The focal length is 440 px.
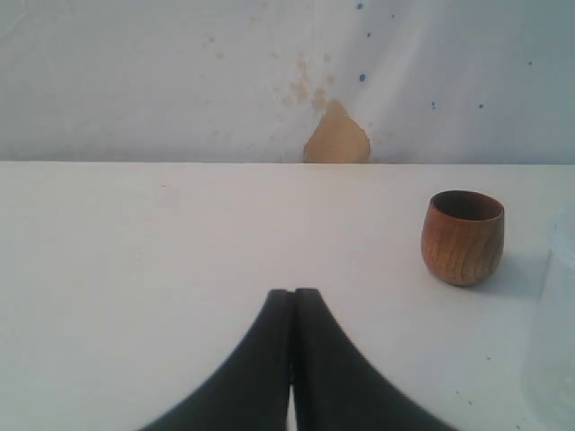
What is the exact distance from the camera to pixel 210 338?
1.096 feet

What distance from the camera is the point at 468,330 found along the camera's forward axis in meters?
0.334

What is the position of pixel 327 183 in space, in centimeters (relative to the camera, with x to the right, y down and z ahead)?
(5.5, -1.6, 58.5)

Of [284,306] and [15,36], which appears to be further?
[15,36]

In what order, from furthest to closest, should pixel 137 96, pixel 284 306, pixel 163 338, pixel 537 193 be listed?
pixel 137 96 → pixel 537 193 → pixel 163 338 → pixel 284 306

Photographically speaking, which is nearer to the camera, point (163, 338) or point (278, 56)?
point (163, 338)

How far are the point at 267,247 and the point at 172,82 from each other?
321 mm

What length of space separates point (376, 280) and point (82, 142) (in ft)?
1.726

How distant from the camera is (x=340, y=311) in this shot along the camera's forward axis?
0.356 metres

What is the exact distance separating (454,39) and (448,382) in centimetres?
44.6

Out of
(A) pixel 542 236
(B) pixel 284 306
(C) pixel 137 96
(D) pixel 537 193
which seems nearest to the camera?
(B) pixel 284 306

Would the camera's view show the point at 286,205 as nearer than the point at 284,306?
No

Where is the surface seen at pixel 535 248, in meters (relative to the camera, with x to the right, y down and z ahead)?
(0.242, 0.051, 0.433)

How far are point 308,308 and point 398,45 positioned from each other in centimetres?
54.9

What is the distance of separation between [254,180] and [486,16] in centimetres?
36.1

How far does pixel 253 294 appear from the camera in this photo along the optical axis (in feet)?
1.245

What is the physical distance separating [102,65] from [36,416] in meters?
0.490

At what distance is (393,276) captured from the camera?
398 mm

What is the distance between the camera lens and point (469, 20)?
0.565 metres

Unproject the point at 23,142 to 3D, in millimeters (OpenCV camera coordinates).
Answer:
(-413, -84, 704)

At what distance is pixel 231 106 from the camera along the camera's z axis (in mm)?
647

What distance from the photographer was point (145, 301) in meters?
0.375

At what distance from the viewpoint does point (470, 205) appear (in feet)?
1.270
